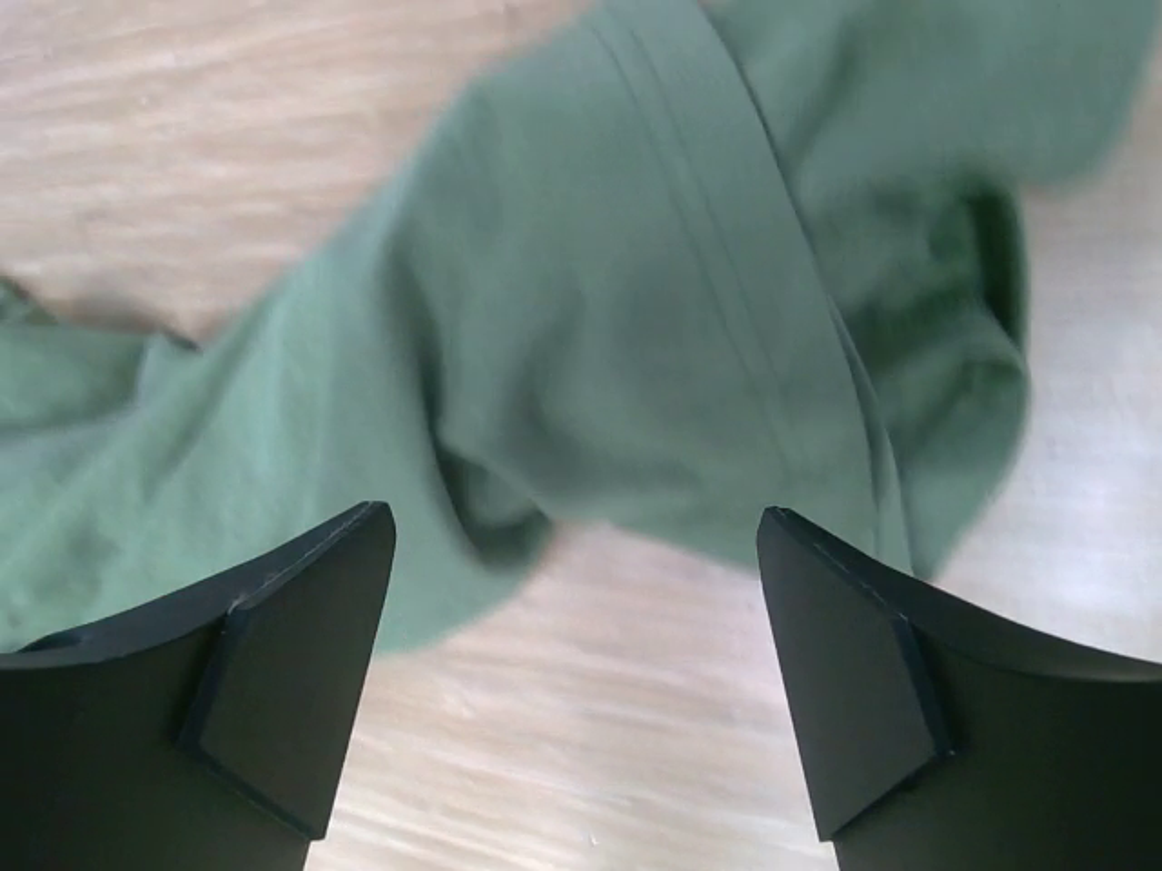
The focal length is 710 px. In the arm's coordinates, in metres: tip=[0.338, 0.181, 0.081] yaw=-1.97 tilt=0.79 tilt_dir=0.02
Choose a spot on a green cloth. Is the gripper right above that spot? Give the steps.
Green cloth: pixel (687, 280)
Where the gripper would land: (636, 477)
Error right in the picture ≈ 0.014 m
Error up in the picture ≈ 0.050 m
Picture right, in the arm's axes = (cos(yaw), sin(yaw)) = (cos(-1.97), sin(-1.97)) = (-0.389, -0.921)
Picture up, in the arm's axes = (-sin(yaw), cos(yaw)) = (0.921, -0.389)
Move = error right × picture right + error up × picture up = 0.014 × (-0.389, -0.921) + 0.050 × (0.921, -0.389) = (0.041, -0.032) m
Target = tip + move = (0.338, 0.181) + (0.041, -0.032) = (0.379, 0.149) m
Distance to move = √(0.041² + (-0.032)²) = 0.052 m
Lined up (within 0.02 m)? 0.052 ≥ 0.02, so no
